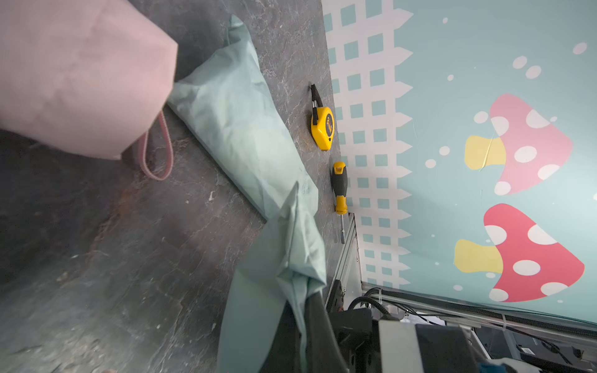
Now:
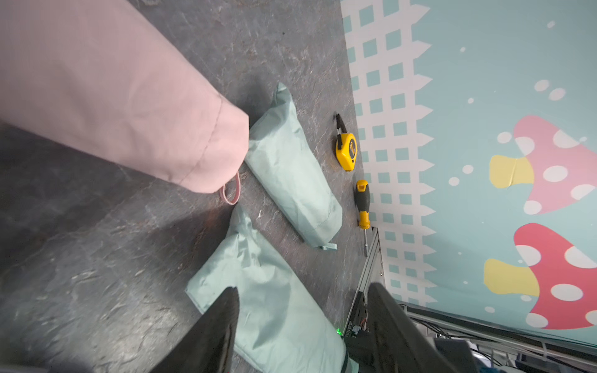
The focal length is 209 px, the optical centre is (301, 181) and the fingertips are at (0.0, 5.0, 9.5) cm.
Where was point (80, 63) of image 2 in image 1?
out of view
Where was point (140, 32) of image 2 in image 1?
out of view
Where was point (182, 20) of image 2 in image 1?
out of view
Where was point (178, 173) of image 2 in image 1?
[14, 111]
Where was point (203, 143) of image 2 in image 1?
[65, 57]
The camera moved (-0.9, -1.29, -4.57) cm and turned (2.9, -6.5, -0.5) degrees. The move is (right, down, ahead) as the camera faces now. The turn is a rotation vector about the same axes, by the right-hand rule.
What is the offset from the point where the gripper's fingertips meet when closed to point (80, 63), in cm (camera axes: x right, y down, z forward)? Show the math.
In image 1: out of view, so can't triangulate
Estimated depth ≈ 7.8 cm
Right of the camera ≈ -8.3 cm
Down from the camera ≈ -4.1 cm
Offset = (right, down, depth) - fingertips = (-8.3, -4.1, 7.8) - (0.0, 5.0, 9.5) = (-8.3, -9.1, -1.7) cm
Between the fingers? no
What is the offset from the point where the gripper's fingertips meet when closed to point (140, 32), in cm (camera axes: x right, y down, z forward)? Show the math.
In image 1: out of view, so can't triangulate
Estimated depth ≈ 9.4 cm
Right of the camera ≈ -7.3 cm
Down from the camera ≈ -6.3 cm
Offset = (right, down, depth) - fingertips = (-7.3, -6.3, 9.4) - (0.0, 5.0, 9.5) = (-7.3, -11.3, -0.1) cm
Between the fingers? no
